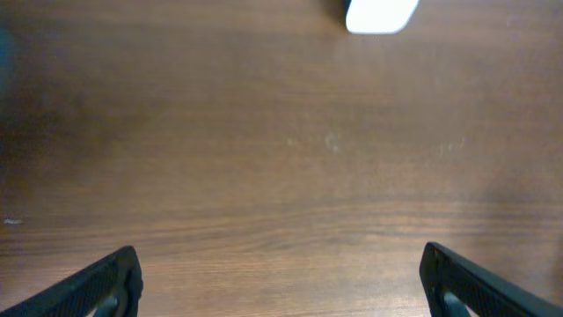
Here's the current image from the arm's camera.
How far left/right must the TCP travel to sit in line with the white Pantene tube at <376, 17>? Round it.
Right: 12 centimetres
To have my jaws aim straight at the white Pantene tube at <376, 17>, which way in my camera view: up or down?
Up
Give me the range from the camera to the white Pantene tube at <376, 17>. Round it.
37 centimetres
